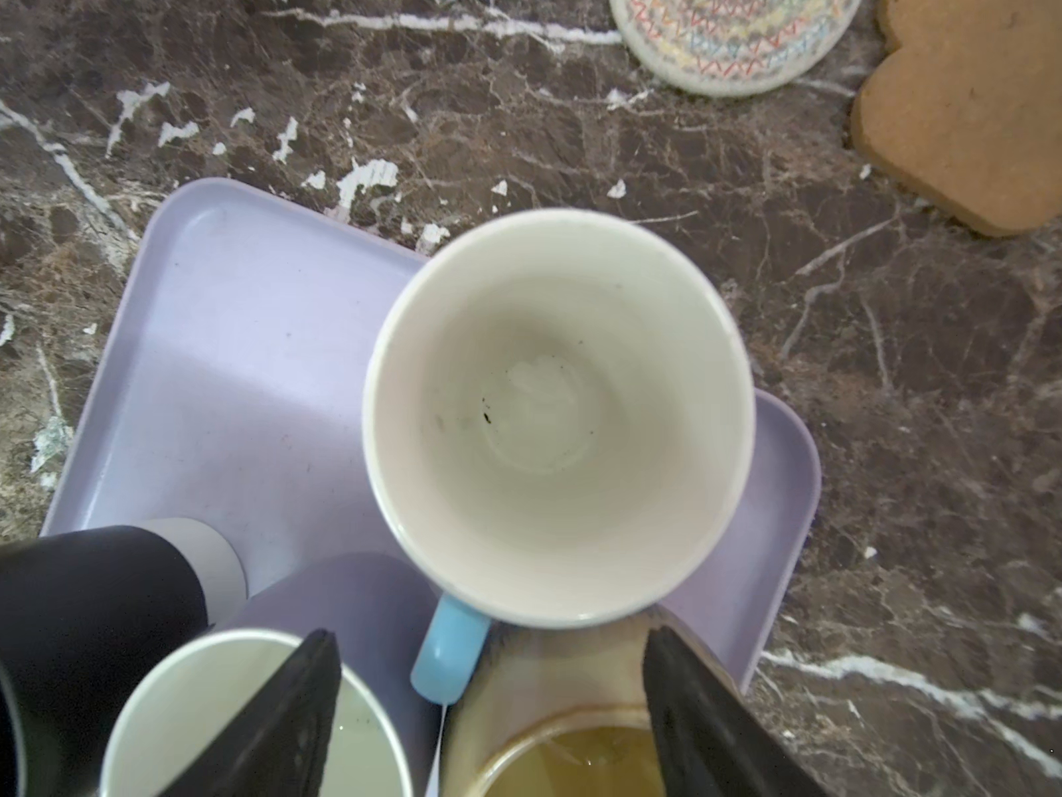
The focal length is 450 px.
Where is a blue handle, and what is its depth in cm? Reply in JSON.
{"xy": [448, 648], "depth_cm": 10.7}
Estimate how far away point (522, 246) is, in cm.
9.9
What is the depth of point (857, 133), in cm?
18.8
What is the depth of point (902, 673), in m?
0.188
